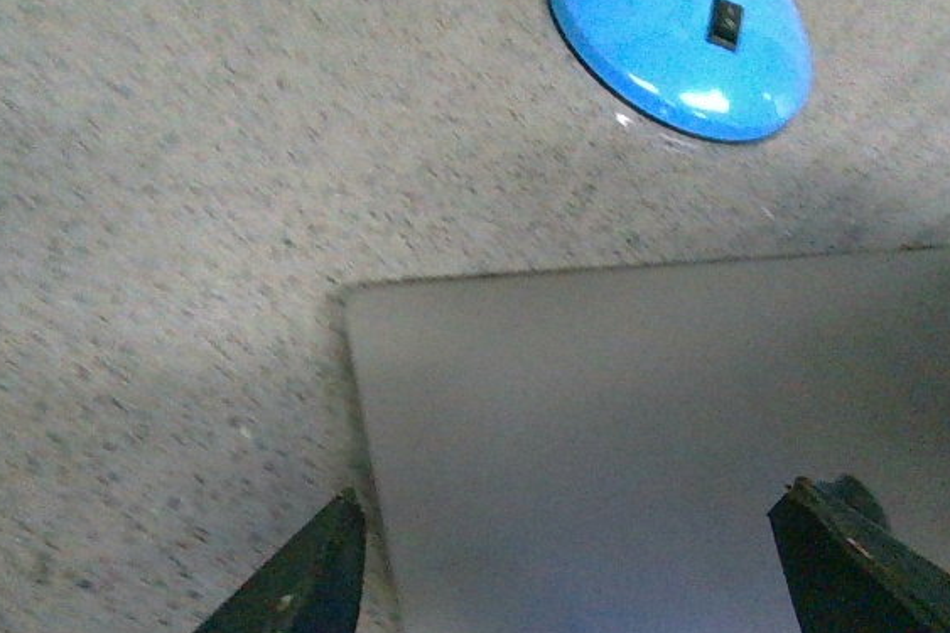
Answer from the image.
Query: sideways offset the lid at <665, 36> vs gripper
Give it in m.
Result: Right by 0.059 m
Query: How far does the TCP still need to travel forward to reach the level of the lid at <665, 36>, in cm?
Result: 23.5 cm
